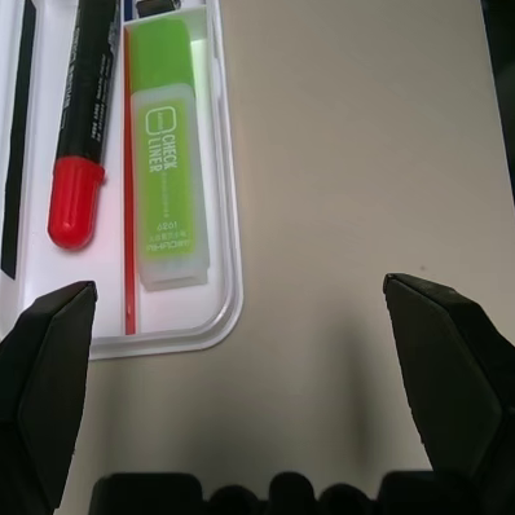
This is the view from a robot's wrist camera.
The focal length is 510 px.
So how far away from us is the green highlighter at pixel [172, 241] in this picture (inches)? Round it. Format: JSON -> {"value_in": 7}
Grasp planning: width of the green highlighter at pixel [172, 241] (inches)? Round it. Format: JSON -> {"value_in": 1}
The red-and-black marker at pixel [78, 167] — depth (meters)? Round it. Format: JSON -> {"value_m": 0.19}
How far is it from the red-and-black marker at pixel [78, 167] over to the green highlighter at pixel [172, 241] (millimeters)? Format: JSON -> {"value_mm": 51}
